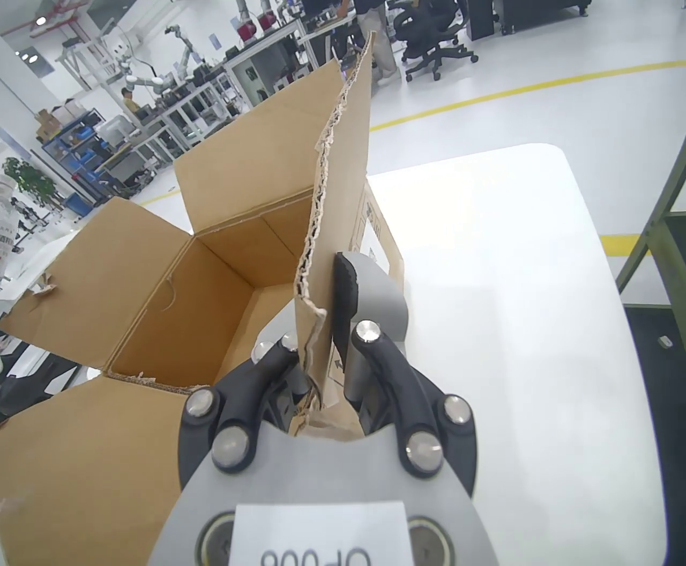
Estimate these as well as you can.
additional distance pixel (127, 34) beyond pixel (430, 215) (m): 3.7
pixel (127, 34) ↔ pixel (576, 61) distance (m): 6.7
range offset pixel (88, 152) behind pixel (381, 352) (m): 3.9
